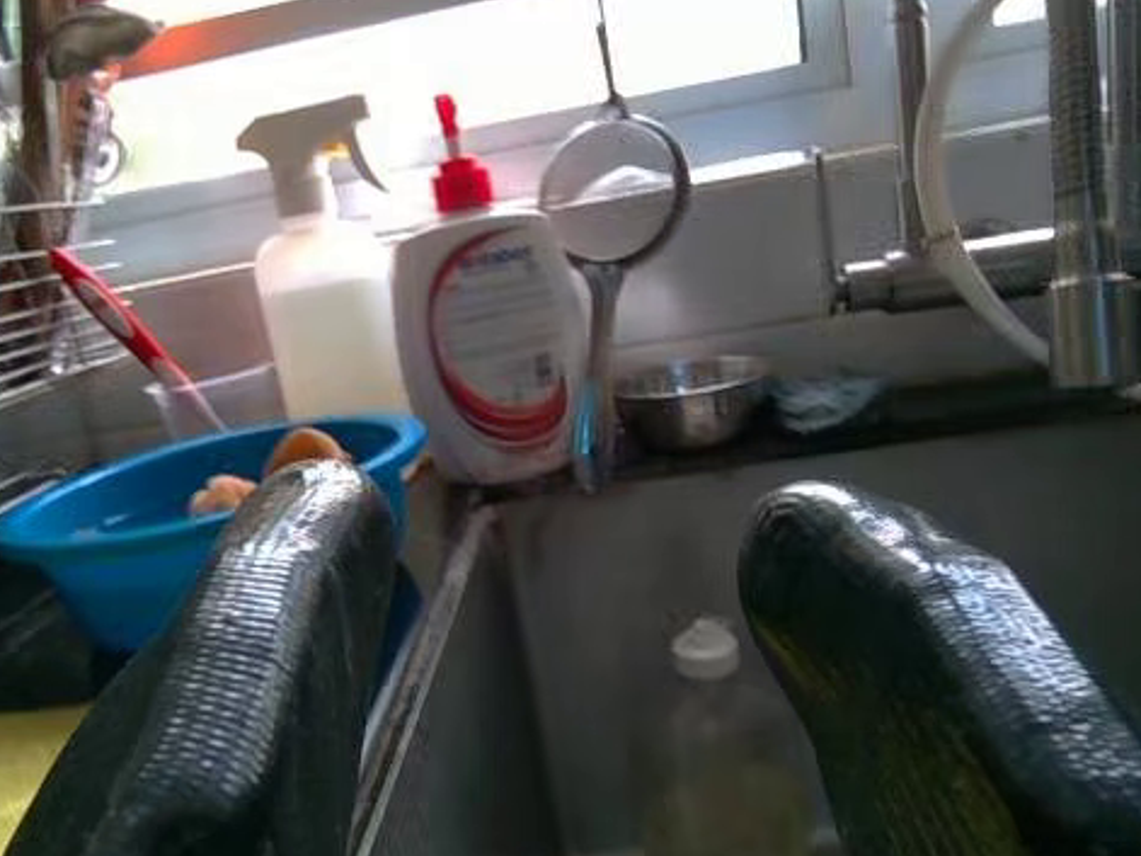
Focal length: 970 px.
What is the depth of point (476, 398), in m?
0.481
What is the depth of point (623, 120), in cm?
50.3
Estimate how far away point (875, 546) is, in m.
0.079
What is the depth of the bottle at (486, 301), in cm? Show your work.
Actual size: about 16.2 cm
Opposite edges: (464, 156), (515, 479)
Apparent size = sqrt((515 - 464)^2 + (479 - 156)^2) = 327 px
Distance = focal length * actual size / apparent size = 970 * 16.2 / 327 = 48.1 cm
